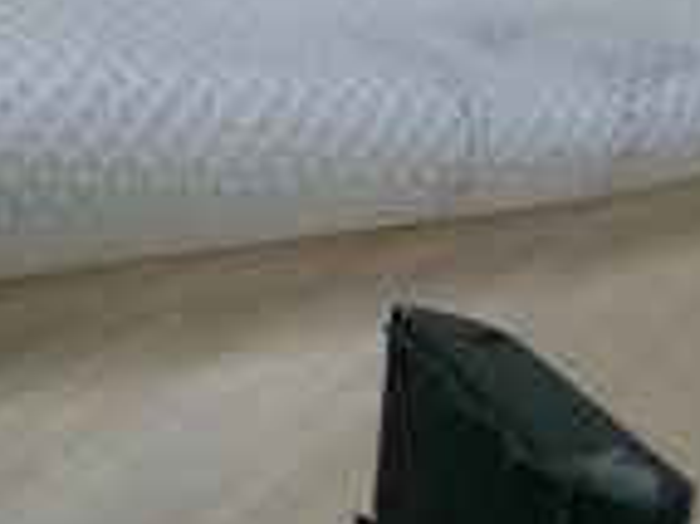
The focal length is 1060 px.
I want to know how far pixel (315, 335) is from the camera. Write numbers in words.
seven inches

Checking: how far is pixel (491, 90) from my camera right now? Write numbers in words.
seven inches

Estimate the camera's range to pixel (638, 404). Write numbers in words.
seven inches

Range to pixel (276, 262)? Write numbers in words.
seven inches

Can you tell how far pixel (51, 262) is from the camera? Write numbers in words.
six inches

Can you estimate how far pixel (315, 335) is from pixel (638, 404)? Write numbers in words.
two inches

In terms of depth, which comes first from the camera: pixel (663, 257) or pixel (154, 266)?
pixel (154, 266)

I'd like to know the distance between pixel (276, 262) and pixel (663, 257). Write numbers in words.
three inches

